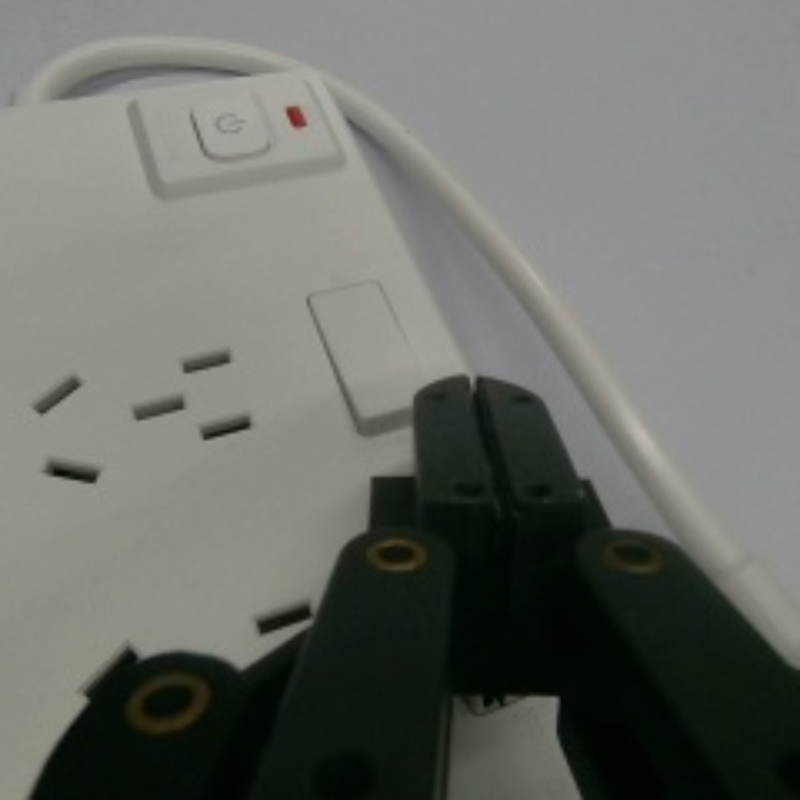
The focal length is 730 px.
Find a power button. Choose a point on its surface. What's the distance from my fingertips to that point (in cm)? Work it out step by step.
Where the fingertips would meet: at (459, 448), depth ≈ 11.4 cm
Power button: at (228, 118), depth ≈ 14.5 cm
Ahead = object depth − fingertip depth = 14.5 − 11.4 = 3.1 cm
Right of the fingertips ≈ -4.4 cm
Down from the fingertips ≈ -6.4 cm
Straight-line distance = √(ahead² + right² + down²) = √(3.1² + (-4.4)² + (-6.4)²) = 8.4 cm
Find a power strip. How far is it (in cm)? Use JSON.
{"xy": [181, 341], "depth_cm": 12.1}
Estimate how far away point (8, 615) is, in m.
0.096
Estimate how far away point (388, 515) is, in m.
0.086
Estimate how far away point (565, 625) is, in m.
0.075
